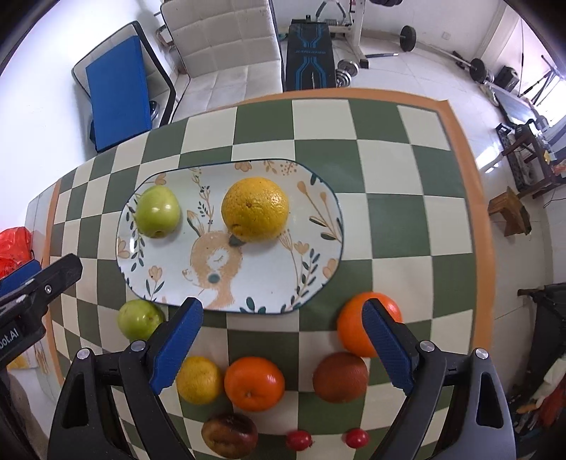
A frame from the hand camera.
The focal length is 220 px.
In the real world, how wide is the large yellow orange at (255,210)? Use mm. approximately 61 mm
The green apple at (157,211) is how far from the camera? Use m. approximately 0.202 m
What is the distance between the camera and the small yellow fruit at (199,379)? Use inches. approximately 7.0 in
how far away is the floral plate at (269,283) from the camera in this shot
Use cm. approximately 22.0 cm
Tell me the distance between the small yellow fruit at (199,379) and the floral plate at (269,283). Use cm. approximately 12.8 cm
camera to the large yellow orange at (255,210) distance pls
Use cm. approximately 18.1 cm
